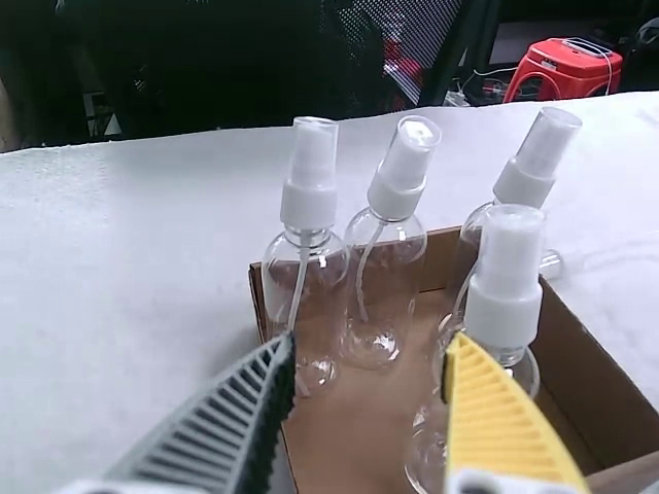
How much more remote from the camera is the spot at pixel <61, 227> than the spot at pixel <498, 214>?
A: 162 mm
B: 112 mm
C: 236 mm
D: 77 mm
C: 236 mm
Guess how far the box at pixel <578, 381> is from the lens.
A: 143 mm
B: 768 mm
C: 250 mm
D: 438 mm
C: 250 mm
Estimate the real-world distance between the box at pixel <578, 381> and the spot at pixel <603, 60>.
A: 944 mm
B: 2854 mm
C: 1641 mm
C: 1641 mm
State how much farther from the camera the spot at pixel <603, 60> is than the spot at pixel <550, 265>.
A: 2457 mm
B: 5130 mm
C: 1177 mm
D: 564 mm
C: 1177 mm
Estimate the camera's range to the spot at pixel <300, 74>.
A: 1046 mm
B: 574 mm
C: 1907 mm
B: 574 mm
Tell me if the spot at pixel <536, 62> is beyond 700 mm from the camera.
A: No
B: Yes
B: Yes
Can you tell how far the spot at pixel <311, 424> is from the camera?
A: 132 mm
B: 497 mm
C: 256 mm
C: 256 mm
